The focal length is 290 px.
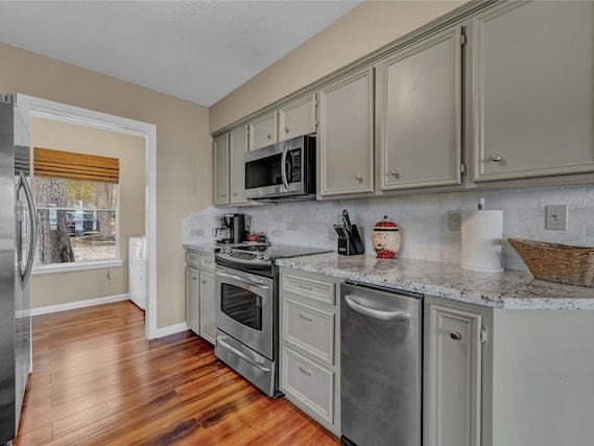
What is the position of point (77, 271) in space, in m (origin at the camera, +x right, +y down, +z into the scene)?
(-2.95, 0.65, 3.90)

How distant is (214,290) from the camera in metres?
2.59

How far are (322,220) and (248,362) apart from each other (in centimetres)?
124

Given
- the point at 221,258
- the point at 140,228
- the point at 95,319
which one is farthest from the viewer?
the point at 140,228

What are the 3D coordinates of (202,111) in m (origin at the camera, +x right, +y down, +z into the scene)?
(-1.09, -1.29, 3.32)

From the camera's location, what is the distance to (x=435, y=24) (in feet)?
4.62

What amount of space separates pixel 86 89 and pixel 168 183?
1.04m

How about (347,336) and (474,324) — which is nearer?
(474,324)

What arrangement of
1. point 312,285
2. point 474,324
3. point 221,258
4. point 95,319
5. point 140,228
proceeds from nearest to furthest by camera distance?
point 474,324
point 312,285
point 221,258
point 95,319
point 140,228

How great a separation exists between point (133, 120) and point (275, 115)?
145 centimetres

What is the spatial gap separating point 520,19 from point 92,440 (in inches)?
114

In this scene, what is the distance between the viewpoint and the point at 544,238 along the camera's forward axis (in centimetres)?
136

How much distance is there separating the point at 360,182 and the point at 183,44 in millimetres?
1703

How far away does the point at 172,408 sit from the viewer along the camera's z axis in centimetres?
184

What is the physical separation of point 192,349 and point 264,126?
216cm

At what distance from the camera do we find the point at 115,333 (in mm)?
3055

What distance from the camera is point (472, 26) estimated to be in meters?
1.30

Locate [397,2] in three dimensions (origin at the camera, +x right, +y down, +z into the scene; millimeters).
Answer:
(544, -1194, 1547)

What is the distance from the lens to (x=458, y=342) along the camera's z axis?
1.08 m

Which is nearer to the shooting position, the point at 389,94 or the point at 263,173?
the point at 389,94

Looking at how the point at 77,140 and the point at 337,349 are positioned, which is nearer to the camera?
the point at 337,349

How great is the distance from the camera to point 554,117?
1.10 m

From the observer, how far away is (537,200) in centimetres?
138
